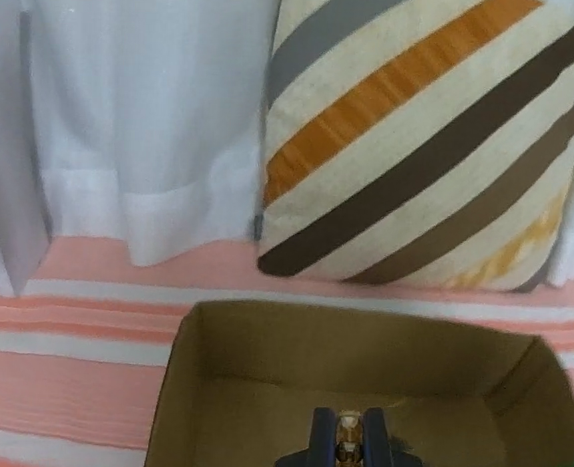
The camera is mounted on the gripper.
Q1. Compute the depth of point 308,181 in camera coordinates. Reply in plain English.
A1. Roughly 16.0 in from the viewpoint.

Q2. Do you have the white curtain in sight? Write 1 for yes and 0 for no.
A2. 1

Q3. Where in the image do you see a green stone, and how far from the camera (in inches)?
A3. I don't see the green stone anywhere in the frame.

